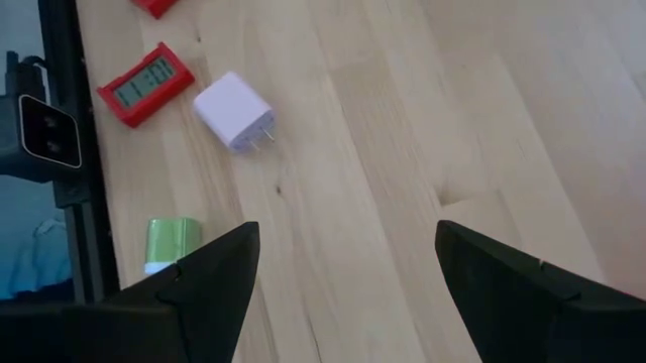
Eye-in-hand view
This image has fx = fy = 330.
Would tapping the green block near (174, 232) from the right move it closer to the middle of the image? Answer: no
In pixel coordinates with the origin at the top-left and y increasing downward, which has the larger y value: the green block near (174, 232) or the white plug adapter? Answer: the green block
